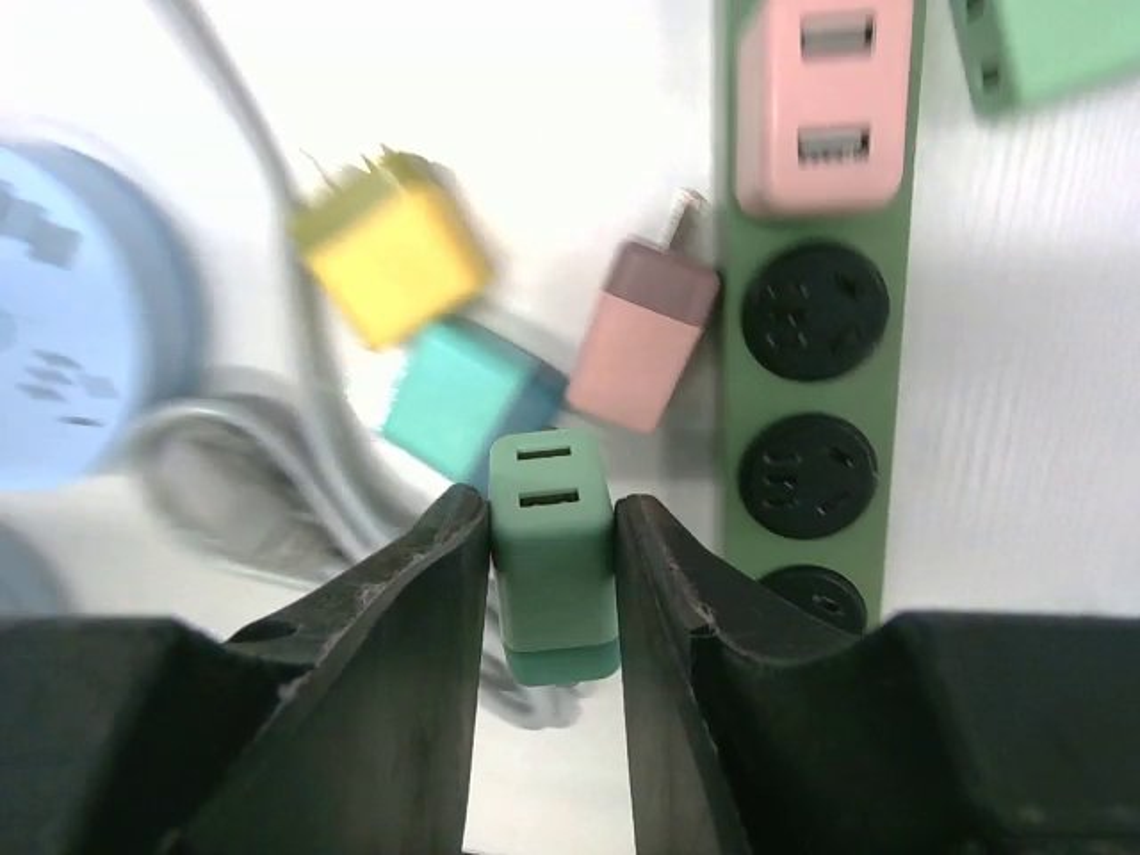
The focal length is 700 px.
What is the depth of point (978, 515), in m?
0.216
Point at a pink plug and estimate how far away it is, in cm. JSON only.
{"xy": [659, 298], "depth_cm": 17.0}
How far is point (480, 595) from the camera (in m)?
0.133
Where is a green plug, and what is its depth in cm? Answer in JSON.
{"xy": [553, 508], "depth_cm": 13.9}
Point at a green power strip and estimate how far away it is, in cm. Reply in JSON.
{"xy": [816, 471], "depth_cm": 18.7}
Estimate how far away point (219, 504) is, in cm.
19.6
